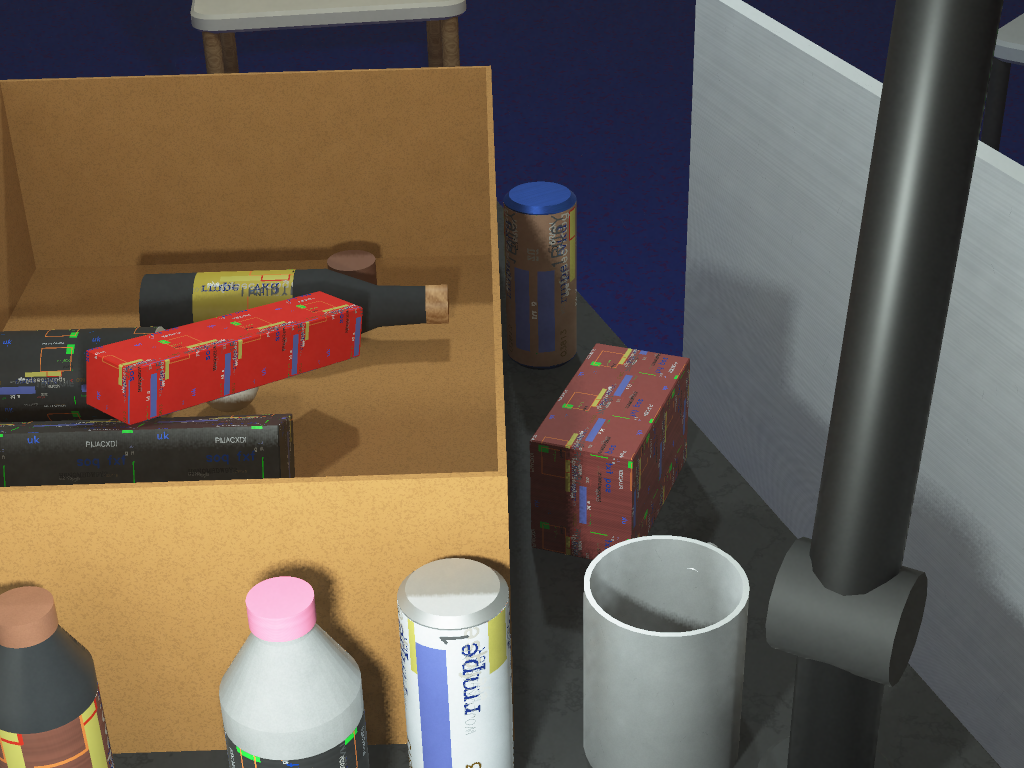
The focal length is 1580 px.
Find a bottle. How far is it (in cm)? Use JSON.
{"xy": [291, 688], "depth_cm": 69.3}
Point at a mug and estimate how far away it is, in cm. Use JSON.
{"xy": [659, 673], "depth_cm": 76.7}
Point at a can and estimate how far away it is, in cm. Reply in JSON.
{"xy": [541, 274], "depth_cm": 114.8}
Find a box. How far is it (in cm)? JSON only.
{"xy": [220, 356], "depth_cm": 101.9}
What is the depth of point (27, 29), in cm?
394.8
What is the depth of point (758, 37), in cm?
150.4
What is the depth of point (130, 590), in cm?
79.1
